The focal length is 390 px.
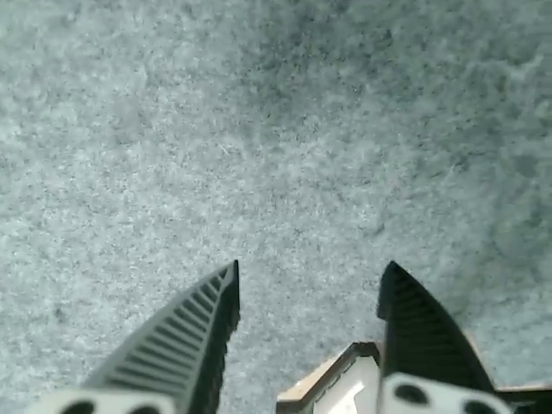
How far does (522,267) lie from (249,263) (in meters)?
0.143

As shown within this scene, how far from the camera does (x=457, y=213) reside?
182 millimetres

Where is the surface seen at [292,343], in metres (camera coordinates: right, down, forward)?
(0.010, 0.073, 0.211)

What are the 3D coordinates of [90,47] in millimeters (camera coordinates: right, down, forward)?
(-66, -57, 140)

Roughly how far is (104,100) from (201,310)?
0.304ft

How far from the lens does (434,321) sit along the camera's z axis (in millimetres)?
98

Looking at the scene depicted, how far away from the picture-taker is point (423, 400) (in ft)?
0.237

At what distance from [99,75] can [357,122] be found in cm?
10.1

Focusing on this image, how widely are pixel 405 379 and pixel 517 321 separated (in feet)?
0.613

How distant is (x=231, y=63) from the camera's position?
0.481 feet

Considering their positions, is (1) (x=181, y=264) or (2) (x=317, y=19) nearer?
(2) (x=317, y=19)

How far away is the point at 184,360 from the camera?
0.085 m

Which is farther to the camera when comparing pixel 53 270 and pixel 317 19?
pixel 53 270

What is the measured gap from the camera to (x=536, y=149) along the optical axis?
17.4 centimetres

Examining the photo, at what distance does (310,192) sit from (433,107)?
2.42 inches

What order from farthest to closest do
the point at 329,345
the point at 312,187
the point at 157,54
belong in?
the point at 329,345
the point at 312,187
the point at 157,54

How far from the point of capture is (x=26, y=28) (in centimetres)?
13.5

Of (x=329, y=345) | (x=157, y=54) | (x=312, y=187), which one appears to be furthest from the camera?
(x=329, y=345)

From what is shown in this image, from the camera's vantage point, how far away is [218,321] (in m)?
0.101

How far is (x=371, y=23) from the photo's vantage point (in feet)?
0.476

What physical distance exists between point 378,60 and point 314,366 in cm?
16.1

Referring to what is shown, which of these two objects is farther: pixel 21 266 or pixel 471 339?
pixel 471 339

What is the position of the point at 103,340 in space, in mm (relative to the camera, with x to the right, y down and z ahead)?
(-88, 67, 200)
